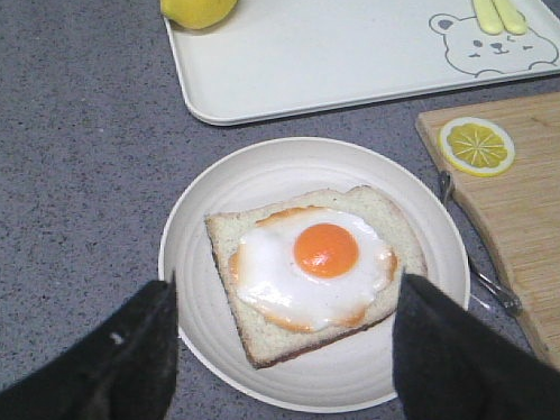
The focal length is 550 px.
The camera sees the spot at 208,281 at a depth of 36.6 cm.
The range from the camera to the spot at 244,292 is 34.0 cm.
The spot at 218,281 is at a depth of 36.7 cm.
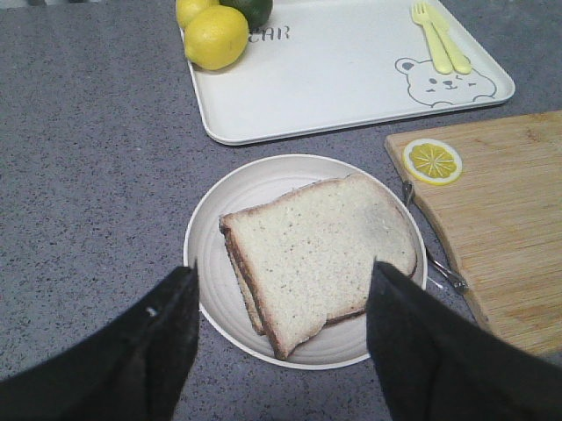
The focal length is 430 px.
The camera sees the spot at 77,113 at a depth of 46.7 cm.
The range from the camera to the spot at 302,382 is 31.6 cm.
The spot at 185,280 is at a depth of 10.2 cm.
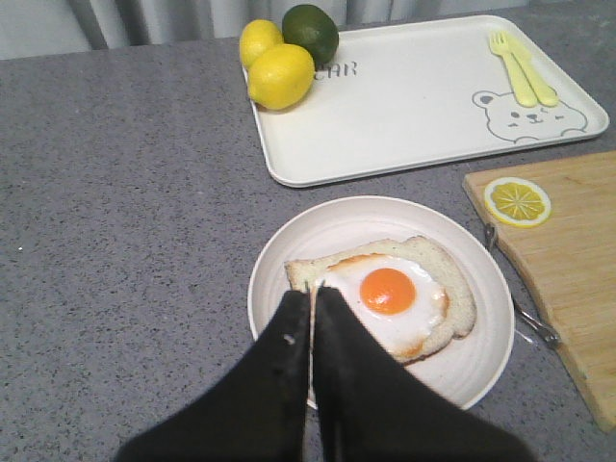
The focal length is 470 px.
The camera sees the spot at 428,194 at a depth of 45.9 cm.
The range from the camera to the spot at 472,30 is 64.5 cm.
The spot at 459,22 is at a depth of 64.9 cm.
